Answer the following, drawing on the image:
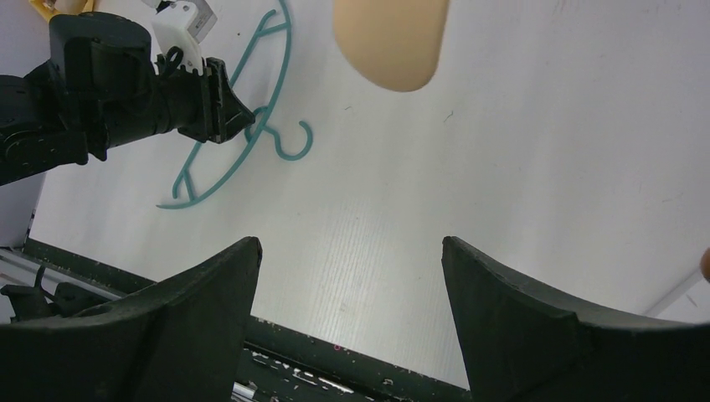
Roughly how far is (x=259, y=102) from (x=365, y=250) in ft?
0.913

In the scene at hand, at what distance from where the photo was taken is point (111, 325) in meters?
0.060

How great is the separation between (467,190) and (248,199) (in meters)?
0.306

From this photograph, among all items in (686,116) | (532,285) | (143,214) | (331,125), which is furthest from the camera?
(143,214)

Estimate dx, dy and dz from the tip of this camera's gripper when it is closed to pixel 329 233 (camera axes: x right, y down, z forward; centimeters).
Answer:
(-3.0, 2.4, 33.0)

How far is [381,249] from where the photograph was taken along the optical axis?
0.453 metres

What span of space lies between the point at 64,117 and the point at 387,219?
1.120 feet

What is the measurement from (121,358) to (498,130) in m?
0.435

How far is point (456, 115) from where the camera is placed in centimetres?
44.4

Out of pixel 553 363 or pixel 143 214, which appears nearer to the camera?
pixel 553 363

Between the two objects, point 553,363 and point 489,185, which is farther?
point 489,185

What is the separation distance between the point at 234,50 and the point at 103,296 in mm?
458

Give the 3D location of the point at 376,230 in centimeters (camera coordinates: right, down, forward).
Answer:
(2.9, 3.6, 45.8)

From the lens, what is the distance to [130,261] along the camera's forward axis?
59.3 centimetres

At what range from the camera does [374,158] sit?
472 millimetres

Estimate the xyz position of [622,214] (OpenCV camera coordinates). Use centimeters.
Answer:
(27.8, 1.3, 37.1)

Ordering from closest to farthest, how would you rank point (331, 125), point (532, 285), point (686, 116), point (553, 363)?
point (553, 363)
point (532, 285)
point (686, 116)
point (331, 125)

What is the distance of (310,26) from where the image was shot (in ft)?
1.761

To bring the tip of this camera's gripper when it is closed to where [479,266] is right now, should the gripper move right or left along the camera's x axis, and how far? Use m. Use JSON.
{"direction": "right", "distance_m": 0.039}

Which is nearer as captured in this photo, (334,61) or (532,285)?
(532,285)

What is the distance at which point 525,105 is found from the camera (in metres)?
0.418

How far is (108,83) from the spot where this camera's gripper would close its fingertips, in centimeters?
29.4

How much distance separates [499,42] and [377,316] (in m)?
0.366

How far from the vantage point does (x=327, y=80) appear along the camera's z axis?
51.3 cm

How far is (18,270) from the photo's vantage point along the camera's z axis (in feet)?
2.216

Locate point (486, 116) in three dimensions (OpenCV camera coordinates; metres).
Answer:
(0.160, -0.102, 0.431)

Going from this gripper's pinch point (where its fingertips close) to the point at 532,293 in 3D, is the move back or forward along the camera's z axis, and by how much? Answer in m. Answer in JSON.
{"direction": "back", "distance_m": 0.062}
